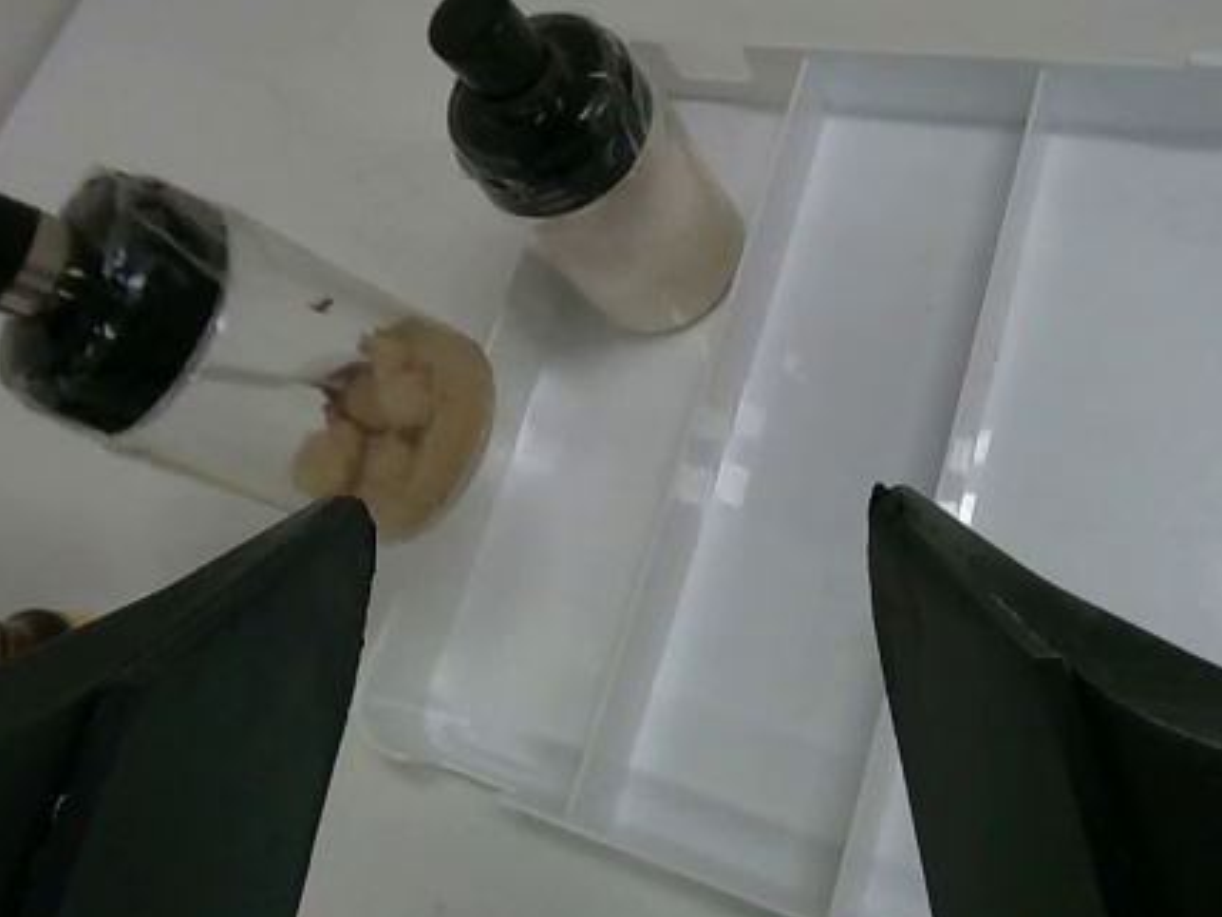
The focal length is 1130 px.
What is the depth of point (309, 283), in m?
0.269
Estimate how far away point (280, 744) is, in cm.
11.4
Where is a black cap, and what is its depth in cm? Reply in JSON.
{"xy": [491, 46], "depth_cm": 29.3}
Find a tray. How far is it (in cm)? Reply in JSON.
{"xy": [1206, 331], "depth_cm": 33.8}
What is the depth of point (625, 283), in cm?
36.7
